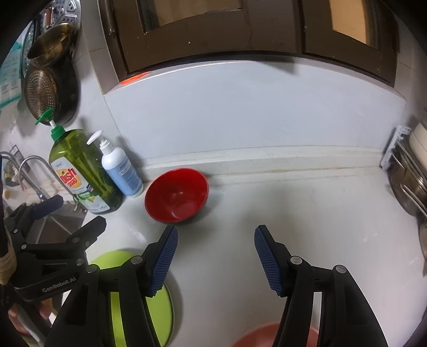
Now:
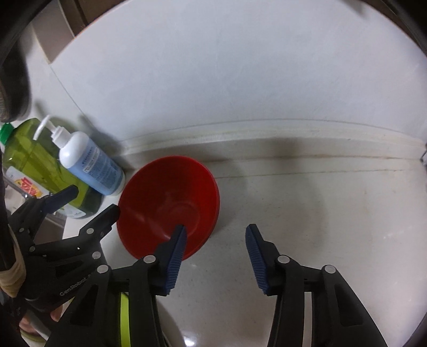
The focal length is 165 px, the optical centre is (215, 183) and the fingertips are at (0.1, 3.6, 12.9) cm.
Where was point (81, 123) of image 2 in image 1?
[117, 142]
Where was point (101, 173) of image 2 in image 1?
[130, 178]
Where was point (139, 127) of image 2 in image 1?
[160, 151]
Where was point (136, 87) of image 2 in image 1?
[163, 125]
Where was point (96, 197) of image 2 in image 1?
[118, 197]
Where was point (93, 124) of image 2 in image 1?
[126, 144]
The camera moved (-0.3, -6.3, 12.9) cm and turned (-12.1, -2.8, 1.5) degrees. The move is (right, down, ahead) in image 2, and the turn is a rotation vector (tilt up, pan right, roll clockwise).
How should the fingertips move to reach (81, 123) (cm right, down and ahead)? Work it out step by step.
Same point in image 1: (117, 142)
Lens distortion: too large to triangulate
Estimated depth ≈ 18.6 cm
Right of the camera ≈ -21.8 cm
Down from the camera ≈ -9.8 cm
Offset = (right, down, depth) − fingertips = (-21.8, -9.8, 18.6) − (0.1, 3.6, 12.9) = (-21.9, -13.4, 5.7) cm
Between the fingers? no
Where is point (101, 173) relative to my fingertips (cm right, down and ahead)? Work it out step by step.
Same point in image 1: (130, 178)
Lens distortion: too large to triangulate
Estimated depth ≈ 20.9 cm
Right of the camera ≈ -17.6 cm
Down from the camera ≈ -1.6 cm
Offset = (right, down, depth) − fingertips = (-17.6, -1.6, 20.9) − (0.1, 3.6, 12.9) = (-17.7, -5.2, 8.0) cm
Between the fingers? no
